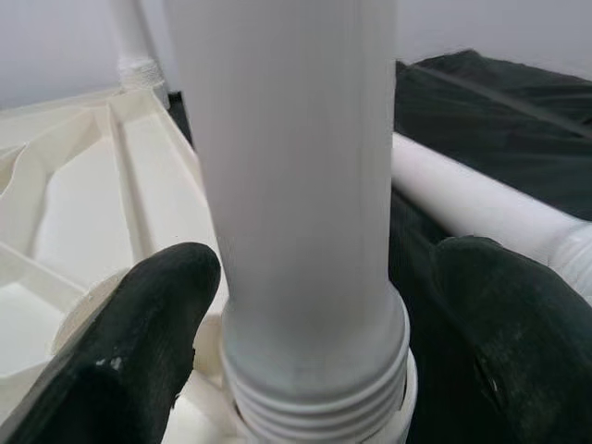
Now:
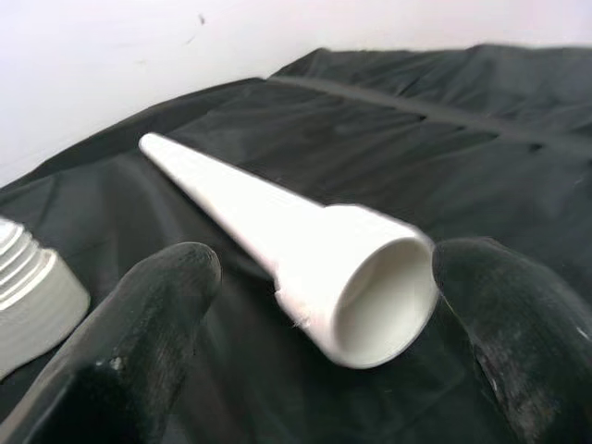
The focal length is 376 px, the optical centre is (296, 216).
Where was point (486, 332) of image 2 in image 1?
on the gripper
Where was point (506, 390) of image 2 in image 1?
on the gripper
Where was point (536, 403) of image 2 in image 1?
on the gripper
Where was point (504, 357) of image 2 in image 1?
on the gripper
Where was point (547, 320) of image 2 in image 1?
on the gripper
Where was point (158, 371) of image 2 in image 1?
on the gripper
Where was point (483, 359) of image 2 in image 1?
on the gripper
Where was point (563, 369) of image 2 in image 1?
on the gripper
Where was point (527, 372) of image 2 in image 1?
on the gripper
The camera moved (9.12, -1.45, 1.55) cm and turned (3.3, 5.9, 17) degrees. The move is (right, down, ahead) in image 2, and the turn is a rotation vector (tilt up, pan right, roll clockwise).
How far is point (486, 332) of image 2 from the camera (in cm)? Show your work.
In image 1: it moves with the camera, so can't triangulate
Depth by eye ≈ 7.9 cm
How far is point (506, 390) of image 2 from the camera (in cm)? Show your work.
In image 1: it moves with the camera, so can't triangulate
Depth by eye ≈ 7.1 cm
